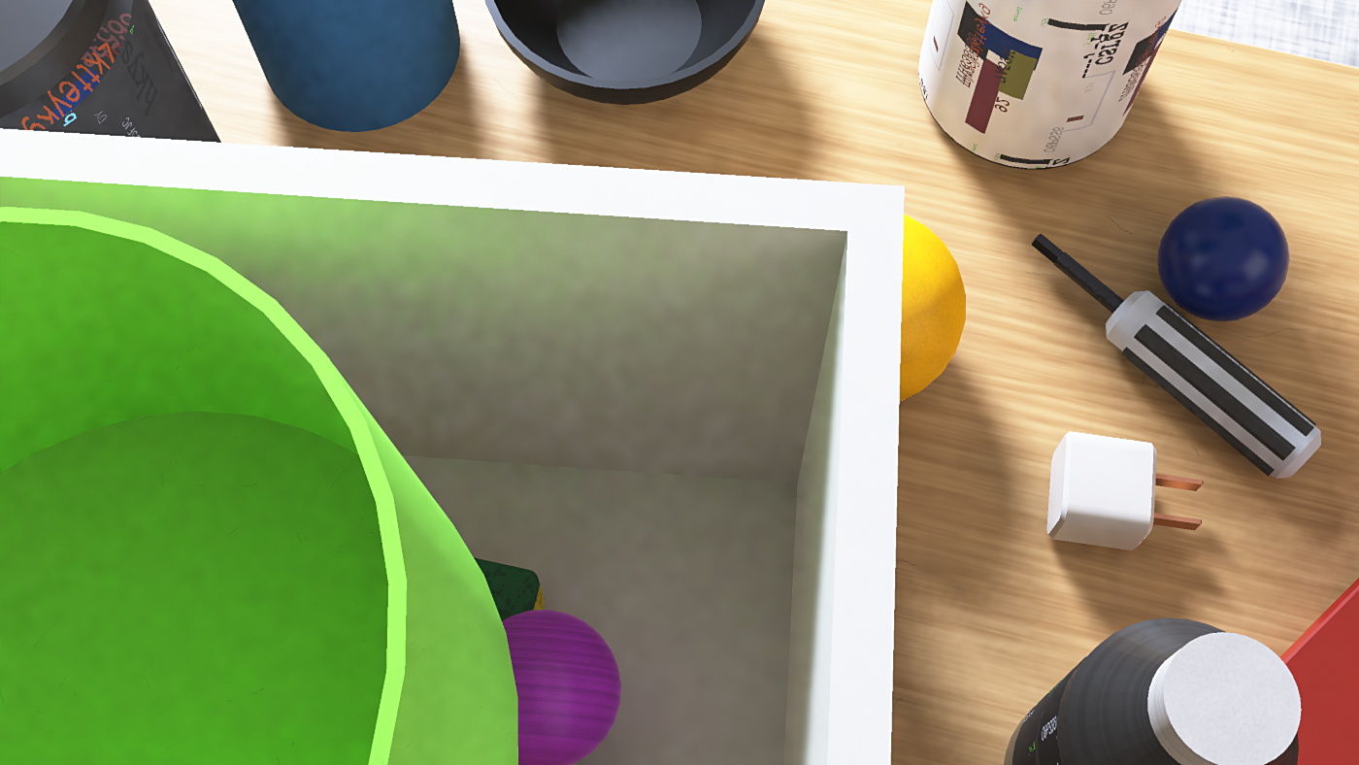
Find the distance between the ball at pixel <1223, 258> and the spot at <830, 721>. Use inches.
10.0
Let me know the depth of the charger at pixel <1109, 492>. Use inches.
18.6
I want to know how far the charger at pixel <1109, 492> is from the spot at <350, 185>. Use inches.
9.7
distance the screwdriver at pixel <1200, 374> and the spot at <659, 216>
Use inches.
8.8
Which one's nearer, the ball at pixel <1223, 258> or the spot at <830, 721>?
spot at <830, 721>
